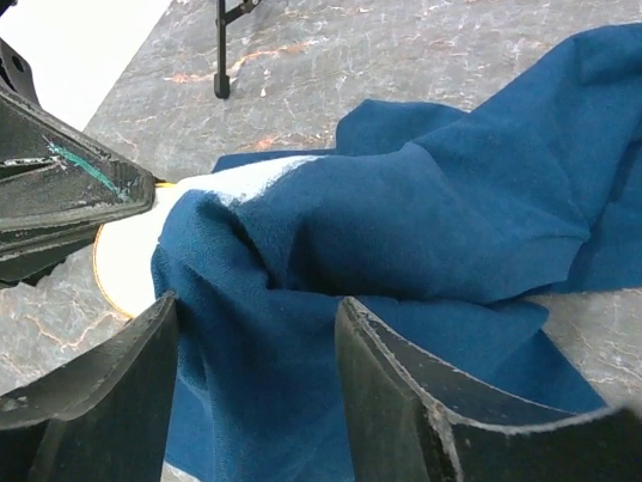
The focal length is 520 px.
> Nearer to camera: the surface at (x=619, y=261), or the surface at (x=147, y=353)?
The surface at (x=147, y=353)
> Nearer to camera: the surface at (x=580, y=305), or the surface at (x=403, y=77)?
The surface at (x=580, y=305)
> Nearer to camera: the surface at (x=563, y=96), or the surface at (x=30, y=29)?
The surface at (x=563, y=96)
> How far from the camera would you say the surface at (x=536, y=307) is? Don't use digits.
Twenty-six centimetres
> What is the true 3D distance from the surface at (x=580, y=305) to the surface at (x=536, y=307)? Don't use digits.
Three centimetres
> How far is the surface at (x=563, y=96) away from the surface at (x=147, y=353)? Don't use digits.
Twenty-six centimetres
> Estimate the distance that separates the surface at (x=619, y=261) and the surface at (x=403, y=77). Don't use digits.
Twenty centimetres
